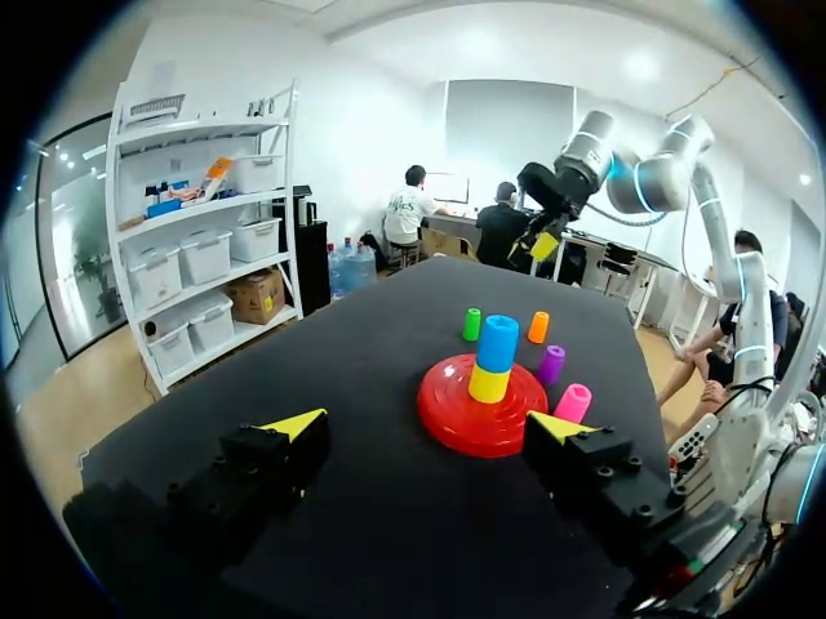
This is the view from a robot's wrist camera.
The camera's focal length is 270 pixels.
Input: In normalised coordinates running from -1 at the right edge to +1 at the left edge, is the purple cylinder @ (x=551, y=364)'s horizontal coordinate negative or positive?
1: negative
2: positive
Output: 1
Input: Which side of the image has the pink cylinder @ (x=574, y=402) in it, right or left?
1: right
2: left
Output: 1
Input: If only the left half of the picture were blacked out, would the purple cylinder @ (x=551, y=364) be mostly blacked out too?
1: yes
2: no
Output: 2
